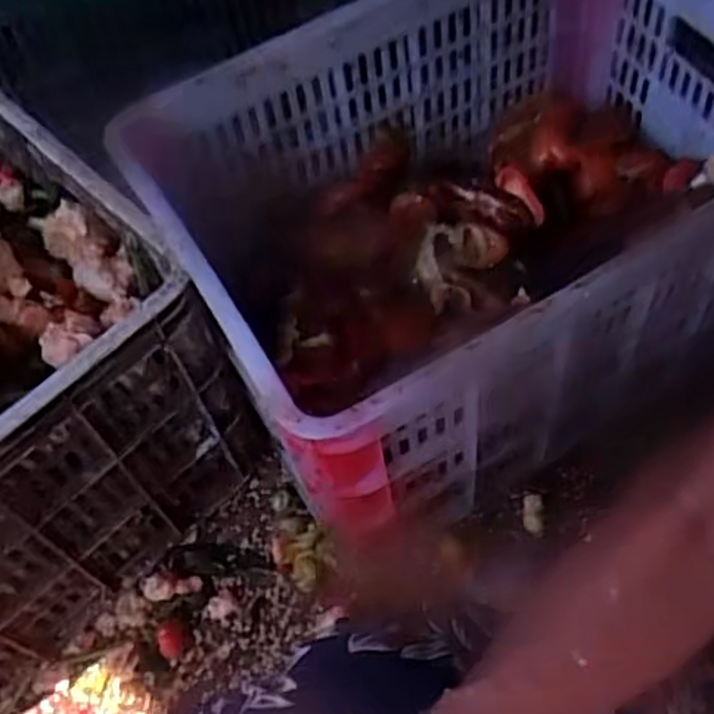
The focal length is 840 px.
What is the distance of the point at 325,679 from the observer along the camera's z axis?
17.07 inches

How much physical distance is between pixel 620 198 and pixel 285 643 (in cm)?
54.5

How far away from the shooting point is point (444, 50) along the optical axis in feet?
2.811

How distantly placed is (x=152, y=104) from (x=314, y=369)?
25.6 cm

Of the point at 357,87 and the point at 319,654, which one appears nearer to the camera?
the point at 319,654

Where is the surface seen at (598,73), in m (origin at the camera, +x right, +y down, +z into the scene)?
(0.263, -0.306, 0.927)

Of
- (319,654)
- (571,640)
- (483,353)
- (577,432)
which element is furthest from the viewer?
(577,432)

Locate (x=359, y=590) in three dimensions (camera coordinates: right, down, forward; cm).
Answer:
(0.2, 22.2, 77.6)

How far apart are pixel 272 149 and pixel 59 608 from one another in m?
0.464

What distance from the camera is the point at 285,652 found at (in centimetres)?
76.4

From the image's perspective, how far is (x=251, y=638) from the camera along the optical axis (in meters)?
0.773

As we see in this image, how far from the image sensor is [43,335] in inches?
26.13

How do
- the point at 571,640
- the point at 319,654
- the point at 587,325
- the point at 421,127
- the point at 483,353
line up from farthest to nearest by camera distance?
1. the point at 421,127
2. the point at 587,325
3. the point at 483,353
4. the point at 319,654
5. the point at 571,640

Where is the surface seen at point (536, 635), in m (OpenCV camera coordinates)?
(0.084, 0.130, 0.374)

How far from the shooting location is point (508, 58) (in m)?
0.903

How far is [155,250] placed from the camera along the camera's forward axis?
66.2 centimetres

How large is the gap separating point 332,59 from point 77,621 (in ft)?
1.861

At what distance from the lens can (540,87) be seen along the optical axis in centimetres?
95.2

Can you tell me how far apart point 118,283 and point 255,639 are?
0.343m

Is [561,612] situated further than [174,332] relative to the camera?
No

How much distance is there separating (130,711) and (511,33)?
0.759 metres

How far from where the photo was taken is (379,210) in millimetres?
792

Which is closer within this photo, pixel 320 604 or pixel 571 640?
pixel 571 640
